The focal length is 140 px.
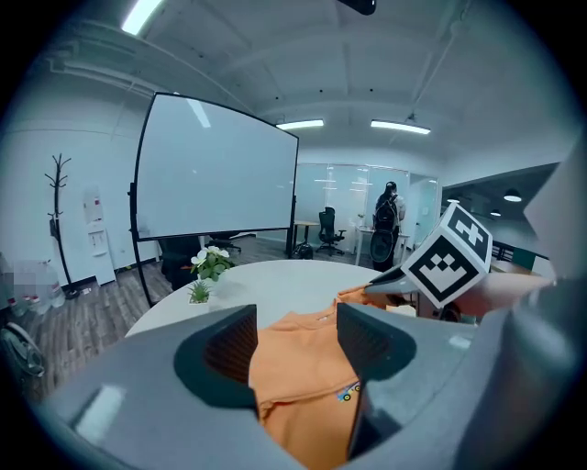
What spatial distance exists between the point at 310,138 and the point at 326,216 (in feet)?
7.967

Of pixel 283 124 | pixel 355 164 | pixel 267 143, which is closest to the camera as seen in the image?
pixel 267 143

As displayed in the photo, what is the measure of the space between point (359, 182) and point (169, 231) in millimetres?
3895

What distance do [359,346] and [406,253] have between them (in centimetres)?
469.1

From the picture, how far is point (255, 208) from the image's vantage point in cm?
103.4

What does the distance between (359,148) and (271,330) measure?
14.022 feet

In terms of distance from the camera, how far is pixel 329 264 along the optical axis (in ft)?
2.363

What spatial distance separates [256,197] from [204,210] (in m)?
0.393

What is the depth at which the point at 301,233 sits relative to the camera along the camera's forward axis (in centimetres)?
379.0

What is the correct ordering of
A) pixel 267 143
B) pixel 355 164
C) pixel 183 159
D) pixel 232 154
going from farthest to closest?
pixel 355 164 → pixel 267 143 → pixel 232 154 → pixel 183 159

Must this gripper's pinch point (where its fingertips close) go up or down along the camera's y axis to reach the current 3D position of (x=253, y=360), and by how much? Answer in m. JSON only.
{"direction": "down", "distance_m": 0.151}

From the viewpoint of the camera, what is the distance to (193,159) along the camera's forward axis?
652mm

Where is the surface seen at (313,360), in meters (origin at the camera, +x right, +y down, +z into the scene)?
(0.031, 0.206, 0.187)

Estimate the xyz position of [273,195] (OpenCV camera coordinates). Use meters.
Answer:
(-0.177, -0.358, 1.121)

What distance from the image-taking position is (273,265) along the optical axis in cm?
65.9

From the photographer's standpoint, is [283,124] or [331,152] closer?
[283,124]

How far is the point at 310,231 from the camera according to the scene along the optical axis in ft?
12.966

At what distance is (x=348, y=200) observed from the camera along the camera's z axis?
349.2 centimetres

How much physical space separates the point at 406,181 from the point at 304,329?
4.264 metres

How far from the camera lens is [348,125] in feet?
10.112

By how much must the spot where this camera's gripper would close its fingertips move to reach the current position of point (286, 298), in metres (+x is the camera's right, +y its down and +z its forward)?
(-0.034, 0.138, 0.305)

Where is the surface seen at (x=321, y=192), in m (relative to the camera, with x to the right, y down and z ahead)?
(0.730, -1.260, 3.682)

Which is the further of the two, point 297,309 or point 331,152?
point 331,152

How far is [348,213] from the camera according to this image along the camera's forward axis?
3.538 meters

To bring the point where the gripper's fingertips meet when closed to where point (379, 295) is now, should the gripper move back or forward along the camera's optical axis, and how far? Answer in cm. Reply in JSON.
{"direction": "forward", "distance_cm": 7.4}

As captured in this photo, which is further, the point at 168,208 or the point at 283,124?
the point at 283,124

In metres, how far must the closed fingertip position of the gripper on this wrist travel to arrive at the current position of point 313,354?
0.177
